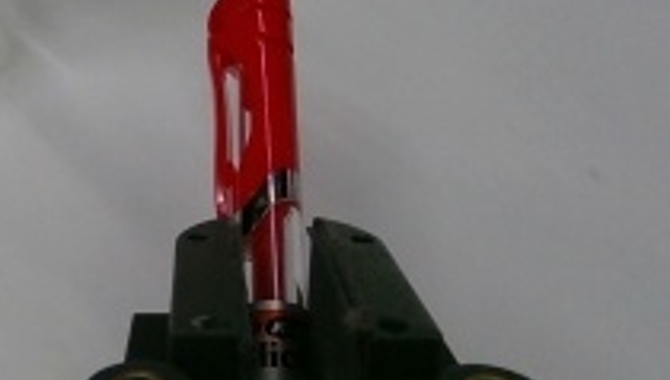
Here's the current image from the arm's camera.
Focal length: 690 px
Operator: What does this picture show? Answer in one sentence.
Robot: A shiny red, pen-like object sits between two dark gripper jaws in front of a plain grey background.
Operator: How far away from the viewer does pixel (x=298, y=241) sit?
Robot: 3.8 inches
Operator: So how far is pixel (x=55, y=116) from the red pen at (x=256, y=142)?
Robot: 3.8 inches
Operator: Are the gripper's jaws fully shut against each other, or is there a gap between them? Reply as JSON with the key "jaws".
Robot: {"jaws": "gap between them"}
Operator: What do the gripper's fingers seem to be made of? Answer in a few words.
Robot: Dark, hard plastic, it seems
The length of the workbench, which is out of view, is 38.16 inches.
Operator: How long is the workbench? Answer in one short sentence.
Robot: The workbench is 38.16 inches long.
